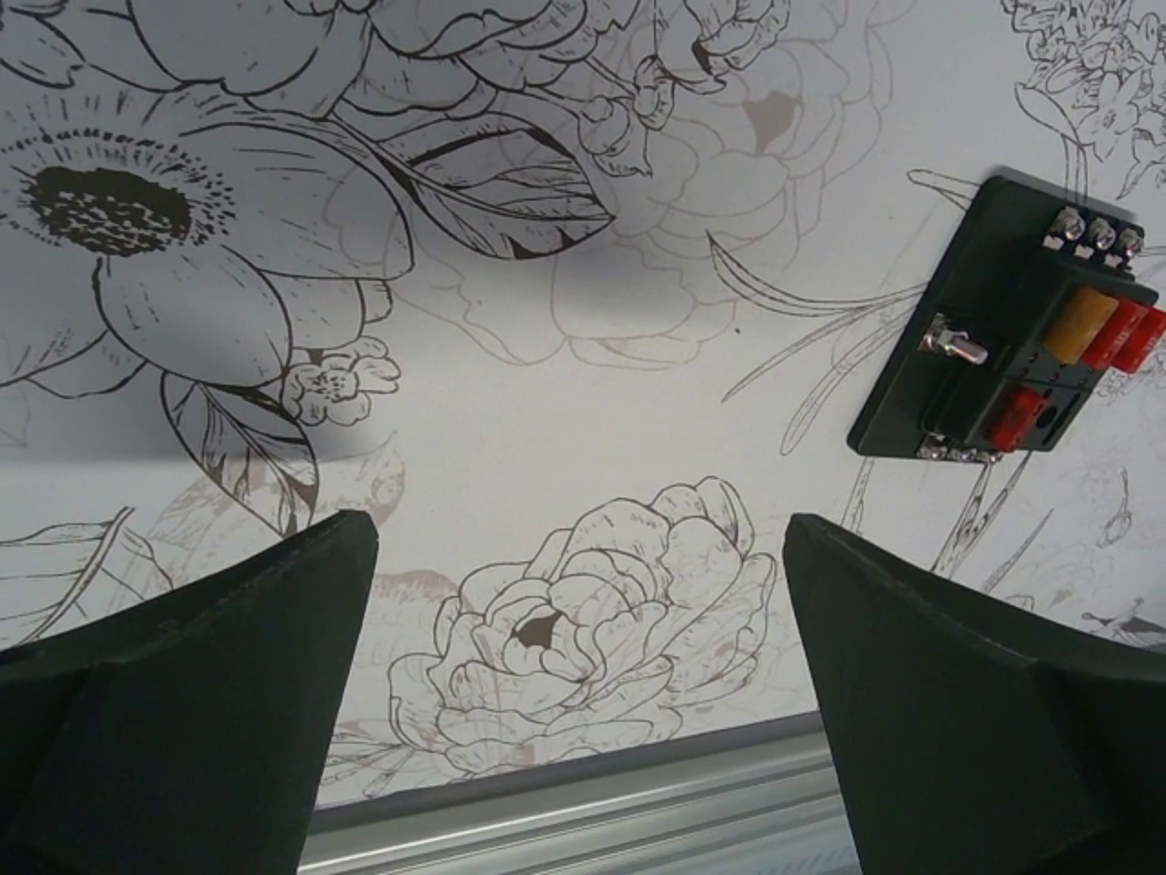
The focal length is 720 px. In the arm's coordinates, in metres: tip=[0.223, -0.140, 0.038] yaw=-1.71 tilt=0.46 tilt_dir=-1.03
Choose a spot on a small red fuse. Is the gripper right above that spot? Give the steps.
Small red fuse: pixel (1017, 414)
Going straight down, the gripper lands at: (507, 439)
Gap right in the image ≈ 0.143 m
Gap up in the image ≈ -0.009 m (measured parallel to the ground, though from here the point appears above the landing spot)
Image right, in the arm's axes = (cos(yaw), sin(yaw)) = (cos(-1.71), sin(-1.71)) = (-0.139, -0.990)
Image up, in the arm's axes = (-sin(yaw), cos(yaw)) = (0.990, -0.139)
Move = gap right * image right + gap up * image up = 0.143 * (-0.139, -0.990) + (-0.009) * (0.990, -0.139) = (-0.029, -0.140) m
Goal = tip + move = (0.223, -0.140) + (-0.029, -0.140) = (0.194, -0.280) m
Distance to move = sqrt((-0.029)^2 + (-0.140)^2) = 0.143 m
Lined up (within 0.02 m)? 0.143 >= 0.02, so no
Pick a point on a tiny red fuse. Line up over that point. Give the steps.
Tiny red fuse: pixel (1126, 318)
Going straight down, the gripper lands at: (507, 439)
Gap right in the image ≈ 0.166 m
Gap up in the image ≈ 0.019 m
Image right, in the arm's axes = (cos(yaw), sin(yaw)) = (cos(-1.71), sin(-1.71)) = (-0.139, -0.990)
Image up, in the arm's axes = (-sin(yaw), cos(yaw)) = (0.990, -0.139)
Move = gap right * image right + gap up * image up = 0.166 * (-0.139, -0.990) + 0.019 * (0.990, -0.139) = (-0.004, -0.167) m
Goal = tip + move = (0.223, -0.140) + (-0.004, -0.167) = (0.219, -0.307) m
Distance to move = sqrt((-0.004)^2 + (-0.167)^2) = 0.167 m
Already lined up (within 0.02 m)? 0.167 >= 0.02, so no
